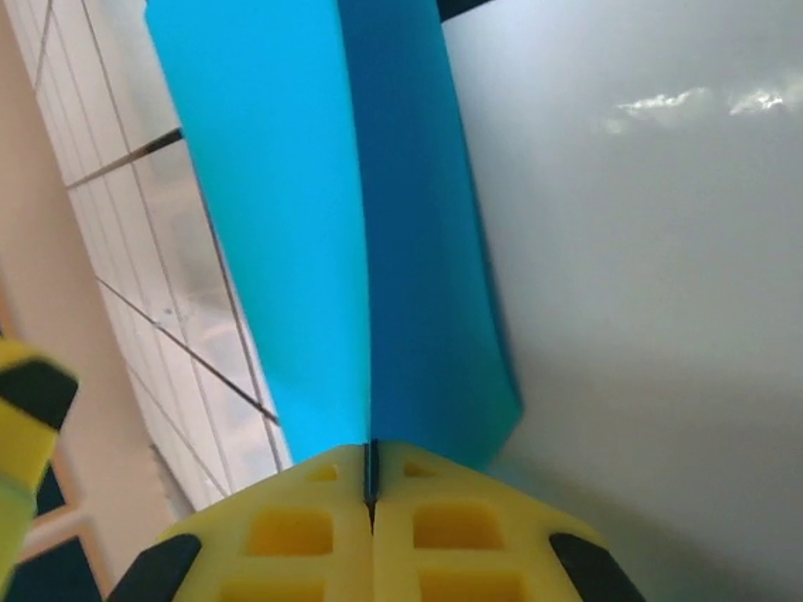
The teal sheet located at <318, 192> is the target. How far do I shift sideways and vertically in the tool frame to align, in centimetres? left 0.9 cm / up 4.1 cm
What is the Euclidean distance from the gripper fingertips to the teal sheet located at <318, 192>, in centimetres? 4.8 cm
